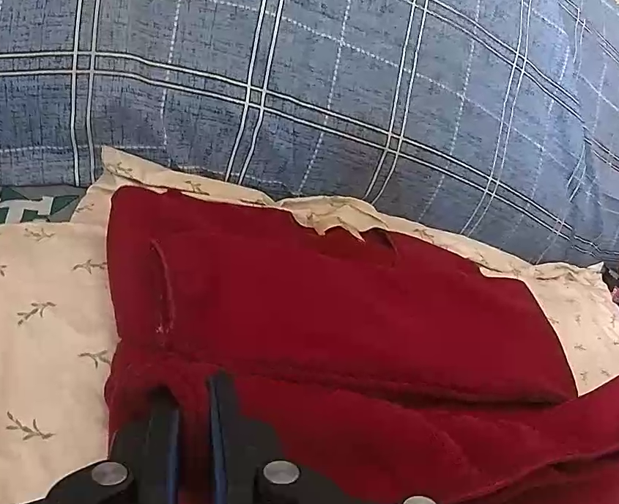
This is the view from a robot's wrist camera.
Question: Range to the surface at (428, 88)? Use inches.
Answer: about 17.3 inches

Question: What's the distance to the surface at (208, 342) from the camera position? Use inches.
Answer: about 8.8 inches

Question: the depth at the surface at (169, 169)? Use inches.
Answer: about 14.7 inches

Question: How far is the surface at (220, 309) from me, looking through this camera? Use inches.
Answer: about 9.5 inches

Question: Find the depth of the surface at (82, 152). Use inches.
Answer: about 13.7 inches

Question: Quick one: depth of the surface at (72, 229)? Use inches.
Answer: about 11.2 inches

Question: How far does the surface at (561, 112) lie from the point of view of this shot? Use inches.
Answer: about 20.1 inches

